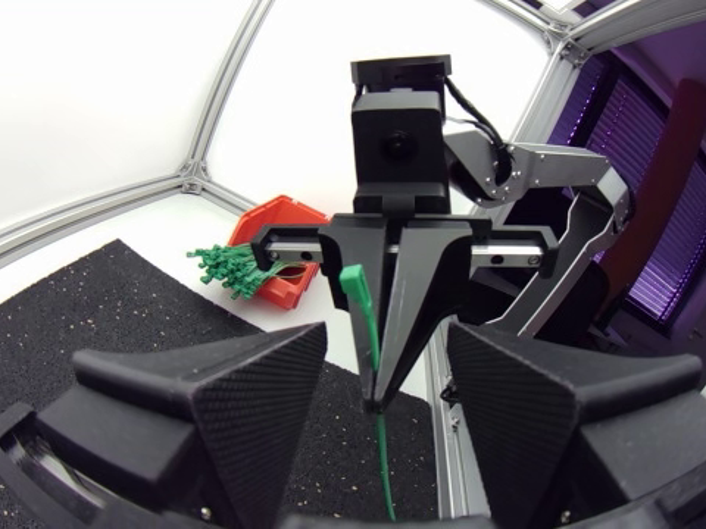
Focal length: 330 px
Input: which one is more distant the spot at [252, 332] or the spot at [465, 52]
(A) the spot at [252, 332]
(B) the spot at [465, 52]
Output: B
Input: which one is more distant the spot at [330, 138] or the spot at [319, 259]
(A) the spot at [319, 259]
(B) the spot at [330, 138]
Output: B
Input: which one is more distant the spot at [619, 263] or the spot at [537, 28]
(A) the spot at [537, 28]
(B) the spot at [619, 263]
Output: B
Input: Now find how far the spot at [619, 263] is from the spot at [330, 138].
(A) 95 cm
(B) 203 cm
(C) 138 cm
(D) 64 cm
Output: B
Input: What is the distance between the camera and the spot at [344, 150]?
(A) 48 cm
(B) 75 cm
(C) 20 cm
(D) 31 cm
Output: B
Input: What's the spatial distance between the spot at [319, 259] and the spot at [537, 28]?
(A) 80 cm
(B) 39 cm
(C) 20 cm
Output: A
